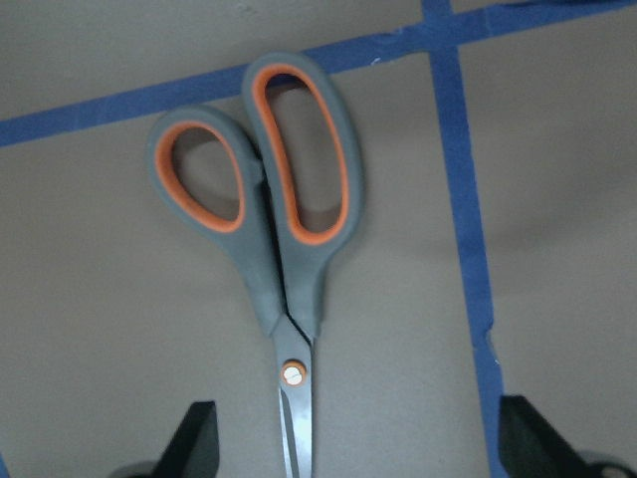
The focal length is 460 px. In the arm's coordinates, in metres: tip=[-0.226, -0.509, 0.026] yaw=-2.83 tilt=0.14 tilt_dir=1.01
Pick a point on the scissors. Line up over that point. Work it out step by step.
Scissors: at (282, 258)
Going straight down, the gripper lands at: (357, 367)
Gap right in the image: about -0.028 m
Gap up in the image: about 0.048 m
Image right, in the arm's axes = (cos(yaw), sin(yaw)) = (cos(-2.83), sin(-2.83)) = (-0.952, -0.307)
Image up, in the arm's axes = (-sin(yaw), cos(yaw)) = (0.307, -0.952)
Move = gap right * image right + gap up * image up = -0.028 * (-0.952, -0.307) + 0.048 * (0.307, -0.952) = (0.041, -0.037) m
Target = tip + move = (-0.226, -0.509) + (0.041, -0.037) = (-0.185, -0.546) m
Length of the move = sqrt(0.041^2 + (-0.037)^2) = 0.055 m
Lined up before moving (within 0.02 m)? 0.055 >= 0.02, so no
